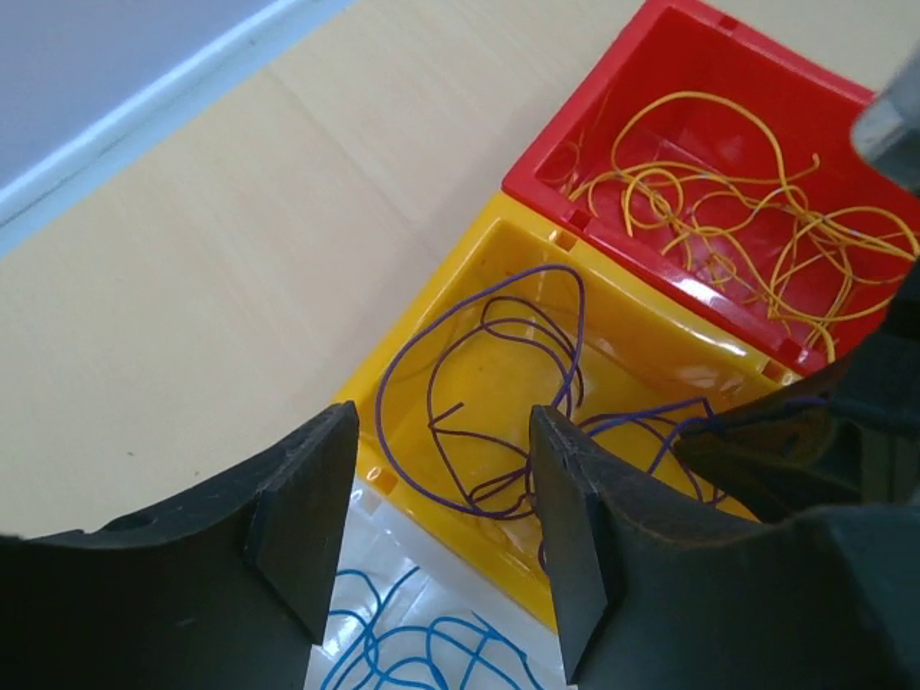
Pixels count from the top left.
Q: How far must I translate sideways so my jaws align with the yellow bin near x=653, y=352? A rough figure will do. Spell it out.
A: Right eighty-five millimetres.
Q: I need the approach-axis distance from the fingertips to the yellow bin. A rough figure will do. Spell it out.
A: Sixty-six millimetres.
